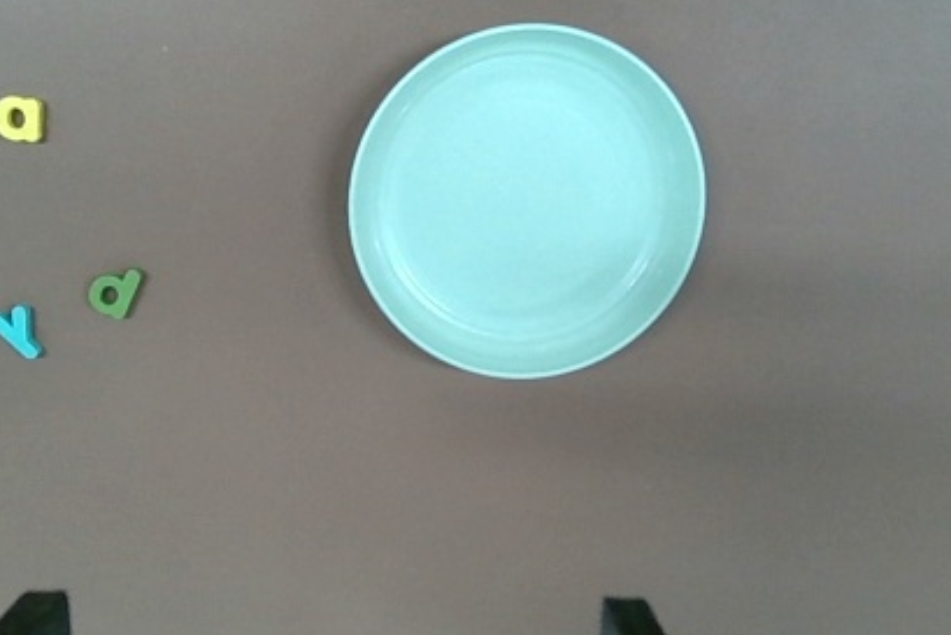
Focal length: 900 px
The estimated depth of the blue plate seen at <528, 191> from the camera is 51.8 cm.
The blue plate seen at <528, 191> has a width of 19.7 cm.
